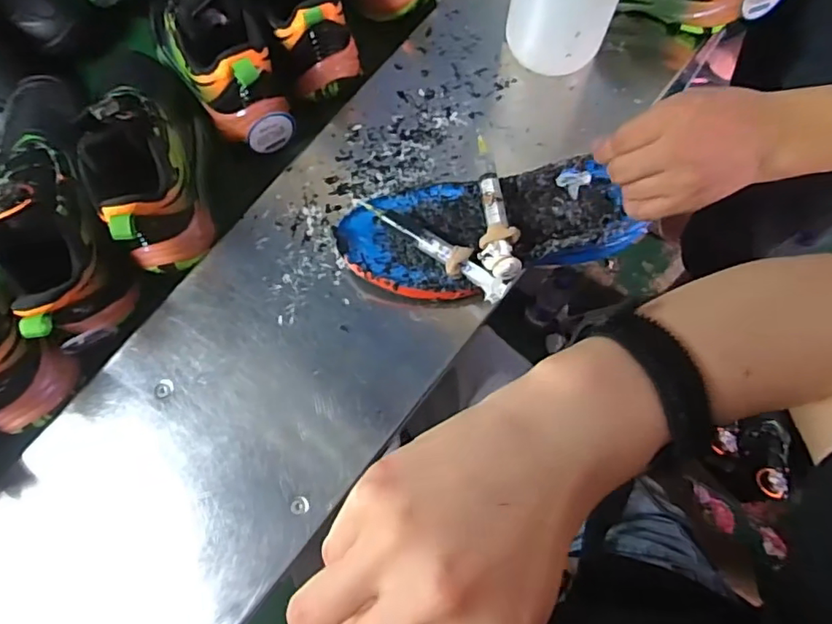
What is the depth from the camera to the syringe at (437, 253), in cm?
46.6
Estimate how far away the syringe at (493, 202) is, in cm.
45.7
